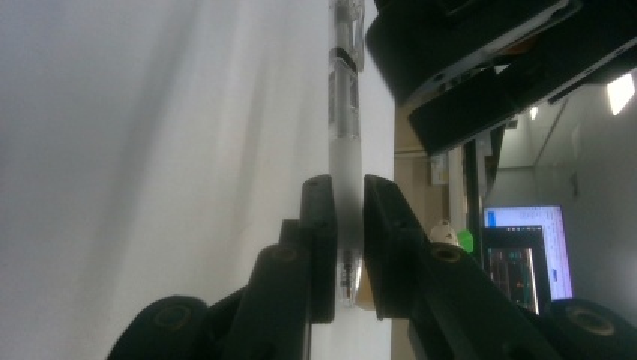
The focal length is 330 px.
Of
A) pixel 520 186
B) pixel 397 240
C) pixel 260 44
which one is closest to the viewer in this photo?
pixel 397 240

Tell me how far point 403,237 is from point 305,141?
193 mm

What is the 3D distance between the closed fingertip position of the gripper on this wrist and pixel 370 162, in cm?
31.8

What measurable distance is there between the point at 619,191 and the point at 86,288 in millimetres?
3699

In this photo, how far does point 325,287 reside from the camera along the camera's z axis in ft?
0.247

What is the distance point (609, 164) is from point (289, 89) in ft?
11.984

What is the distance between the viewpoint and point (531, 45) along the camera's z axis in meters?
0.116

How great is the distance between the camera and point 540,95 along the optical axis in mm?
122

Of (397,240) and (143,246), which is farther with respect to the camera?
(143,246)

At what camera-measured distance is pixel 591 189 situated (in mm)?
3041

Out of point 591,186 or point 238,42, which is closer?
point 238,42

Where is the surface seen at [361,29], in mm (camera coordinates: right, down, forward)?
(17, -59, 127)

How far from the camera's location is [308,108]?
26.5 centimetres

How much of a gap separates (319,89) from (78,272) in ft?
0.747

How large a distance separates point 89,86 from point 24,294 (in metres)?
0.067

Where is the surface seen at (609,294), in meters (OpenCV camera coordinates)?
(2.533, 1.000, 2.823)

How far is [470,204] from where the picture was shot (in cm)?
114.4

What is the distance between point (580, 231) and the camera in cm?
317.5

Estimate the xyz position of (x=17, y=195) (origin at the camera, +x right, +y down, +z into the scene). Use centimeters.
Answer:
(-8.4, 0.4, 9.0)

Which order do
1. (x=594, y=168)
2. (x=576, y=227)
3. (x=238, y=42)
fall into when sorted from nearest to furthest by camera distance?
1. (x=238, y=42)
2. (x=594, y=168)
3. (x=576, y=227)

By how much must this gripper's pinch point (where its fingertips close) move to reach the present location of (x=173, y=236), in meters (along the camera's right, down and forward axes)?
(-0.070, 0.017, 0.025)

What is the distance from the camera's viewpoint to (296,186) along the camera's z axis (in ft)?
0.786

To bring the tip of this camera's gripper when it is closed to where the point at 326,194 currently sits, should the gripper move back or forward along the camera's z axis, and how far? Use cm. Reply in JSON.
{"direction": "back", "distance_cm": 2.6}

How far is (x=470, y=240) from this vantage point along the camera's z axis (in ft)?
1.054

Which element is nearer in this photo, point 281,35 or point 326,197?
point 326,197

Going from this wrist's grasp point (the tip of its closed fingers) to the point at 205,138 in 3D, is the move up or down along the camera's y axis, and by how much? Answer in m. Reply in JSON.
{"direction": "up", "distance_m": 0.027}
